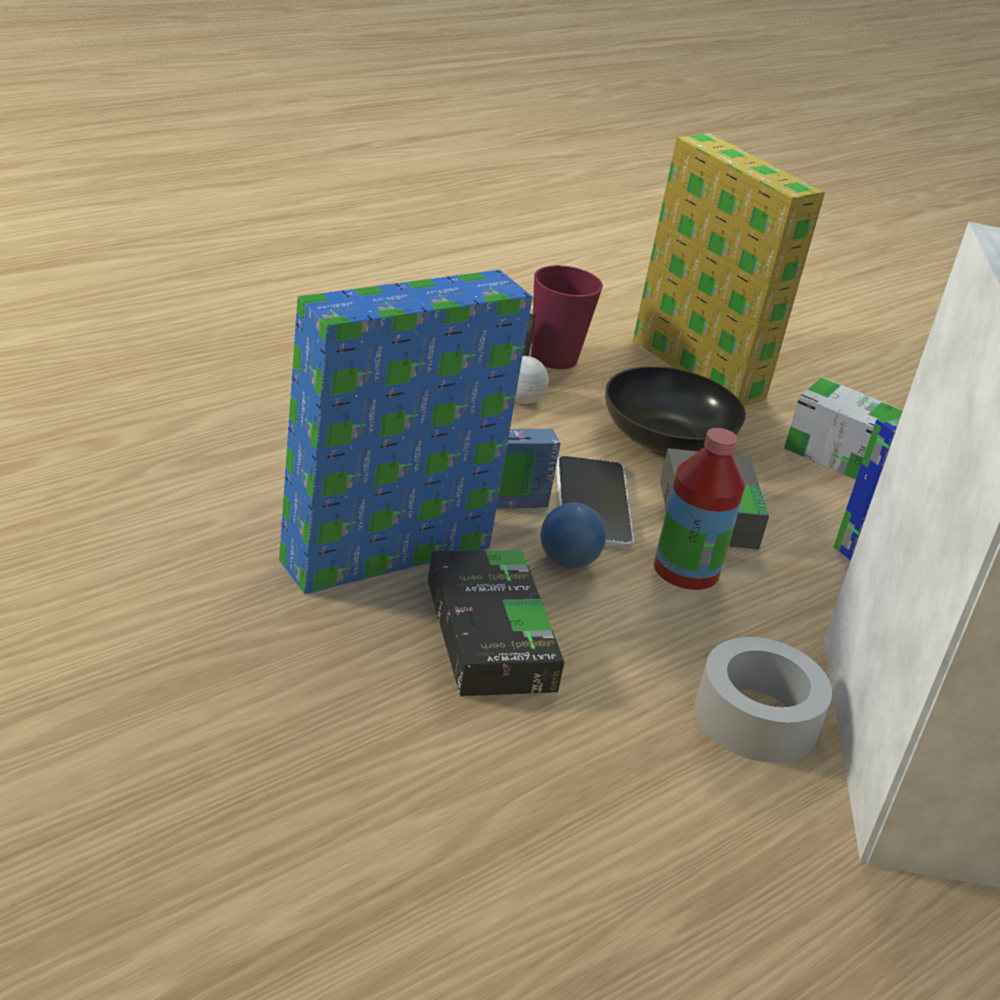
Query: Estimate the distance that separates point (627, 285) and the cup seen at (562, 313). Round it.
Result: 0.3 m
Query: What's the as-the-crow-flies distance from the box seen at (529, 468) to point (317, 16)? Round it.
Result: 1.8 m
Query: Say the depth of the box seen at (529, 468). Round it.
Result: 1.5 m
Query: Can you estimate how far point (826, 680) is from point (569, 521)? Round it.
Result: 0.3 m
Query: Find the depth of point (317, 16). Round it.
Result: 2.9 m
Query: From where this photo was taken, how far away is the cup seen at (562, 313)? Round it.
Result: 1.7 m
